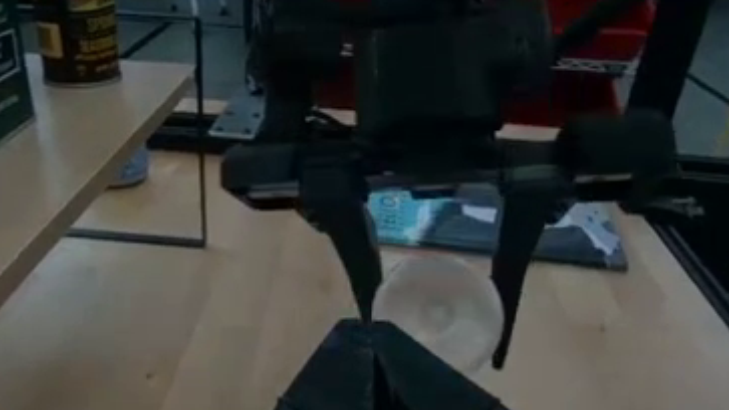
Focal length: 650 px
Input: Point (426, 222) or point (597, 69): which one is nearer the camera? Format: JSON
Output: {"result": "point (426, 222)"}
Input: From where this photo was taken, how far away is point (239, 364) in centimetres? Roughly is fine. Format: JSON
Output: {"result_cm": 40}
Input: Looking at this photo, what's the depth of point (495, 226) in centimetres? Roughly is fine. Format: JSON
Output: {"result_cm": 59}
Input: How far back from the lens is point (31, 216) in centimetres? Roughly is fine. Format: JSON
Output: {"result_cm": 25}
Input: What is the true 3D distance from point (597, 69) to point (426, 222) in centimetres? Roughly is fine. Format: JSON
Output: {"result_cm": 167}
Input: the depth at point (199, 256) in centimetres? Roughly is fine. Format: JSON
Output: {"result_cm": 51}
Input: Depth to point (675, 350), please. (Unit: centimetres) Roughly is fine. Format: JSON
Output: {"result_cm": 45}
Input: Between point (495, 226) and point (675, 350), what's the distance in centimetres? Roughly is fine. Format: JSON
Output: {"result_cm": 18}
